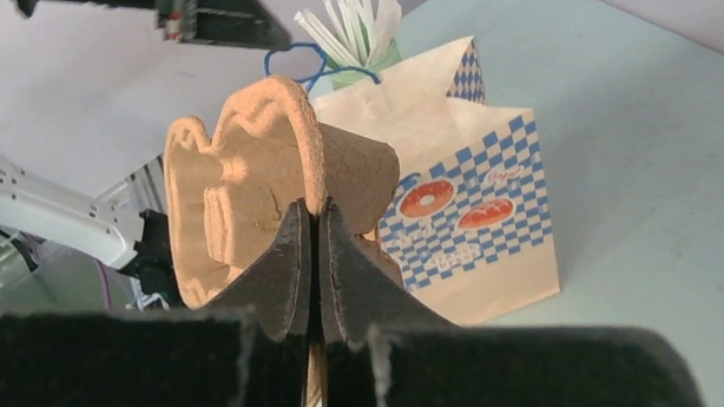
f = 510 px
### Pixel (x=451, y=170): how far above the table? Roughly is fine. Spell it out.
ten inches

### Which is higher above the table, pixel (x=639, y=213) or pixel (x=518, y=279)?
pixel (x=518, y=279)

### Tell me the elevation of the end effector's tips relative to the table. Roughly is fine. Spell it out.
eighteen inches

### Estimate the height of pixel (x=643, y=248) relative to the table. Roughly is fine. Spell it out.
zero inches

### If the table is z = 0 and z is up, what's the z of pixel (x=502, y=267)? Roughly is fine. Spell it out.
three inches

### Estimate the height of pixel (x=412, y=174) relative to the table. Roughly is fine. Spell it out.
eleven inches

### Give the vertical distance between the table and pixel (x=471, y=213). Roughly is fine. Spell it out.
eight inches

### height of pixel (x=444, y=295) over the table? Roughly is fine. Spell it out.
three inches

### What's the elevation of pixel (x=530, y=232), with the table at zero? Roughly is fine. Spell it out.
five inches

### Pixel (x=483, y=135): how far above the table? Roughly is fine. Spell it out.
eleven inches

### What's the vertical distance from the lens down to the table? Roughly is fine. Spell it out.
twenty-three inches

